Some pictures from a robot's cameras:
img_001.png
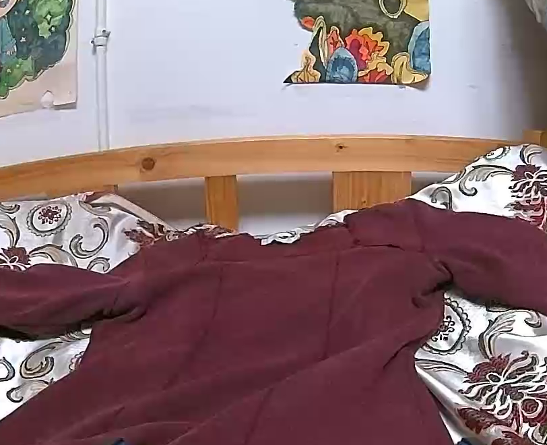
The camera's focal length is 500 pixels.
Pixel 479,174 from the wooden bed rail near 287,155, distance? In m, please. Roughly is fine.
approx. 0.28 meters
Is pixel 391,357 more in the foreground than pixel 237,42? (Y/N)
Y
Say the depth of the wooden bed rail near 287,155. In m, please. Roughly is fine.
approx. 0.74 meters
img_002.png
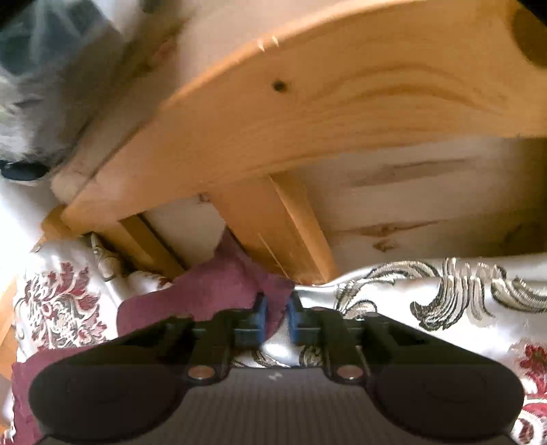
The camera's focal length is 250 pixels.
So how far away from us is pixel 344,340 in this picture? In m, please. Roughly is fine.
approx. 0.07 meters
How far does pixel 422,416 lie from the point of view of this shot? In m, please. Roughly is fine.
approx. 0.04 meters
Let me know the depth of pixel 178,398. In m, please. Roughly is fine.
approx. 0.04 meters
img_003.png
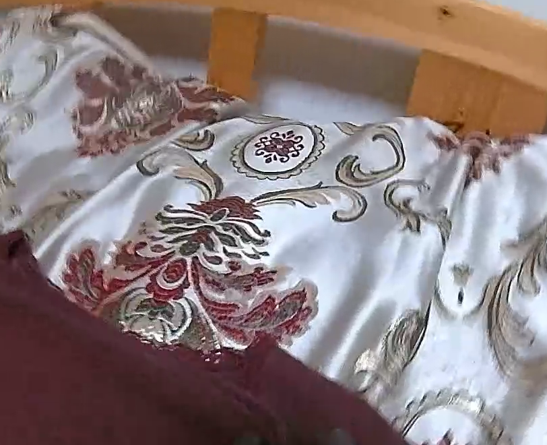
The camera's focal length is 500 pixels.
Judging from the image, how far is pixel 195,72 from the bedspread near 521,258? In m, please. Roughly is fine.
approx. 0.36 meters
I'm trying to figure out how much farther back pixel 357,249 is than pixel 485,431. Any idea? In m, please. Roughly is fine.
approx. 0.08 meters
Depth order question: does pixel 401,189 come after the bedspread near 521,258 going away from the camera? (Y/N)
Y
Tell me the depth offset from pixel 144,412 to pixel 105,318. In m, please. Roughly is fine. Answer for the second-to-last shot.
approx. 0.18 meters
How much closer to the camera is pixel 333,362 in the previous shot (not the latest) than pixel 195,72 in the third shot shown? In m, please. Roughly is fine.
0.43 meters
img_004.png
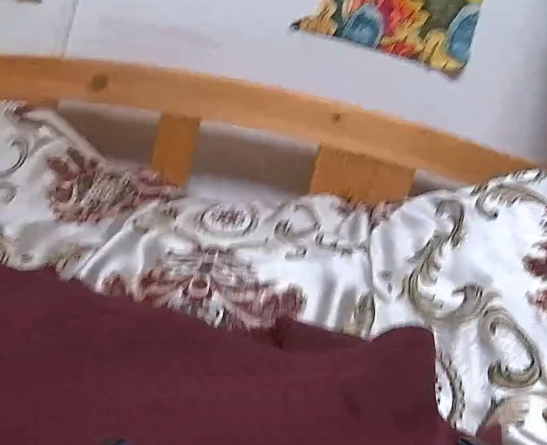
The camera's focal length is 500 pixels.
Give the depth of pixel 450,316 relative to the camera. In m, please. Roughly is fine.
approx. 0.37 meters
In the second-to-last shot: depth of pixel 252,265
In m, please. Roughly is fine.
approx. 0.26 meters
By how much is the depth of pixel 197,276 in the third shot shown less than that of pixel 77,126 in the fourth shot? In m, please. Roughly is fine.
0.34 meters
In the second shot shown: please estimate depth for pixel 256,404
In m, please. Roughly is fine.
approx. 0.05 meters
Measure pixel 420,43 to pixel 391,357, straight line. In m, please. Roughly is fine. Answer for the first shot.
approx. 0.58 meters
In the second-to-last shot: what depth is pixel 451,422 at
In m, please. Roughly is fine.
approx. 0.20 meters
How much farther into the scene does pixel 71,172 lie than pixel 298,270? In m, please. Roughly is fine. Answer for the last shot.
approx. 0.12 meters
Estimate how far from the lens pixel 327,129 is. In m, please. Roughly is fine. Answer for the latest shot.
approx. 0.58 meters
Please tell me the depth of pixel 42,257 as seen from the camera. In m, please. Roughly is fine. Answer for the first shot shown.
approx. 0.62 meters
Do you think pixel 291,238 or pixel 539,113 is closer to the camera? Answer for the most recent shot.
pixel 291,238
